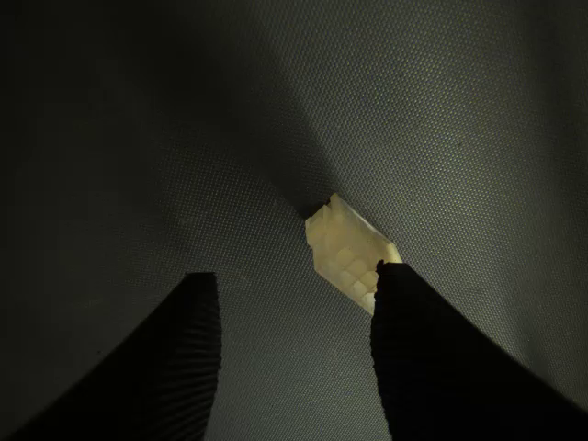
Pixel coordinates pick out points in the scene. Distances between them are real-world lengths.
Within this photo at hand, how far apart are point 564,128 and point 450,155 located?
3.0 cm

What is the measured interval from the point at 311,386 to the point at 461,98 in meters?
0.104

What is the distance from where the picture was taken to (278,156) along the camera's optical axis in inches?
5.86

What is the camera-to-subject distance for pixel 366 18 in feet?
0.437

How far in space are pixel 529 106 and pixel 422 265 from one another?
5.3 centimetres

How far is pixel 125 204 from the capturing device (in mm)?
154

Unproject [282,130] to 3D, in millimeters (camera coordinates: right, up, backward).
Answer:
(-3, 24, -145)

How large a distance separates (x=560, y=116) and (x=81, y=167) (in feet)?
0.412

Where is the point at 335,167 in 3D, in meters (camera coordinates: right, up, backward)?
(0.011, 0.015, -0.150)

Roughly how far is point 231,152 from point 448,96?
0.058m

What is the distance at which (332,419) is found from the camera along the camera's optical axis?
0.195 metres

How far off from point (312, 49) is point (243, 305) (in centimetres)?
7.9

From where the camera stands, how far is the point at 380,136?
0.146m

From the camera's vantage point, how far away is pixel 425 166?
5.93 inches

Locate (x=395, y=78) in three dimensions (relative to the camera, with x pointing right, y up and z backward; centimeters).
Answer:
(2.5, 3.6, -14.0)

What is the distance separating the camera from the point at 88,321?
171mm

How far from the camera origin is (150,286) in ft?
0.546

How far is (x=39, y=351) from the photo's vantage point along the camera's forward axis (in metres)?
0.175
